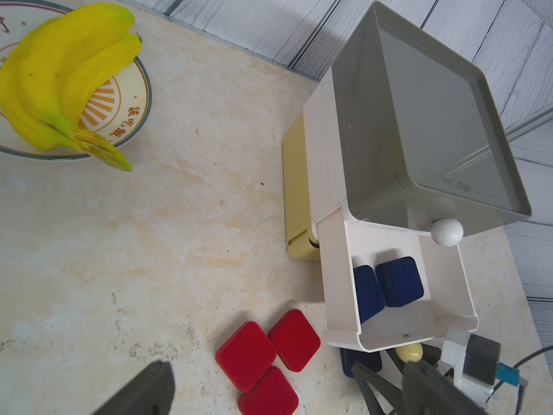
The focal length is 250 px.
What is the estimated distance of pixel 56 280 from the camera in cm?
24.8

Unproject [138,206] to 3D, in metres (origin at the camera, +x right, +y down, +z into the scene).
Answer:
(-0.165, 0.000, 0.305)

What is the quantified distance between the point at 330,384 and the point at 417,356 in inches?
4.78

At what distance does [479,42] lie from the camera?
0.514 m

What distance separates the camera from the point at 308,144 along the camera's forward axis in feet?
1.155

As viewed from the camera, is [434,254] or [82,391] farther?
[434,254]

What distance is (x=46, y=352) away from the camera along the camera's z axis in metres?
0.226

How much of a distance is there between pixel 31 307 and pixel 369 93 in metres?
0.376

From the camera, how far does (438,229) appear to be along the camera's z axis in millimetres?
252

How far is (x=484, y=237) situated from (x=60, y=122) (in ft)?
2.732

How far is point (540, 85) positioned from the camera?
610 mm

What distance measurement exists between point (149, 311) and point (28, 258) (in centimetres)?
12.3

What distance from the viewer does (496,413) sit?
0.436 m

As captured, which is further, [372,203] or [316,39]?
[316,39]

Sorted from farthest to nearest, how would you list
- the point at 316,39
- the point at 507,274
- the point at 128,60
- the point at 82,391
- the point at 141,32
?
the point at 507,274 > the point at 316,39 > the point at 141,32 > the point at 128,60 > the point at 82,391

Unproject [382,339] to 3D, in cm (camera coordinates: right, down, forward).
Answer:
(11.4, 13.4, 25.9)

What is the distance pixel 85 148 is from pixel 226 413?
0.298 m

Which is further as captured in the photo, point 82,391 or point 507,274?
point 507,274

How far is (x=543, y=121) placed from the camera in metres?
0.663

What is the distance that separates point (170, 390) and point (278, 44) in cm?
53.2

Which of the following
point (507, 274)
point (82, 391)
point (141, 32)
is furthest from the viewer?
point (507, 274)

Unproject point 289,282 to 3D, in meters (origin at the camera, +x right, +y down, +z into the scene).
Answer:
(0.020, 0.102, 0.353)

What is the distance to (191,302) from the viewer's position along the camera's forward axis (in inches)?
11.46
